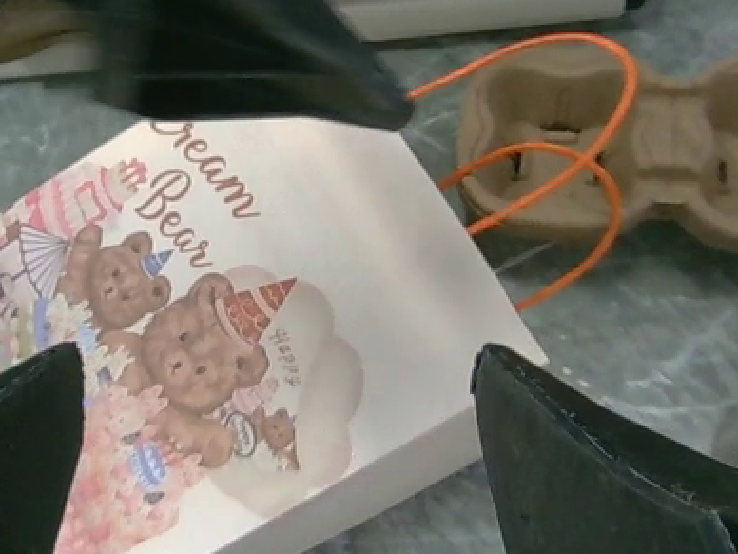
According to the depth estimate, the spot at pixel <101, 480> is 33cm from the camera.
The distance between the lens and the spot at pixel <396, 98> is 20cm.
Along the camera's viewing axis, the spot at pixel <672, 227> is 44cm out.
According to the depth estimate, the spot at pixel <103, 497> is 32cm from the camera.
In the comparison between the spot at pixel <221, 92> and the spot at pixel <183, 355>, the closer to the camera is the spot at pixel <221, 92>.
